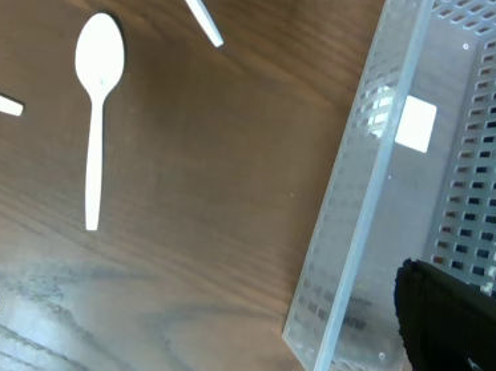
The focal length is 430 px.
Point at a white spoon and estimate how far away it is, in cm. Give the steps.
Position in the image: (99, 44)
Endpoints: (100, 13), (100, 205)
Apparent size = 205 - 13 = 192 px
True size: about 15.3 cm
Distance = focal length * true size / apparent size = 430 * 15.3 / 192 = 34.3 cm
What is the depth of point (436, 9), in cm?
38.5
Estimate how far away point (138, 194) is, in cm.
34.4
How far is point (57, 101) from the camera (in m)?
0.34
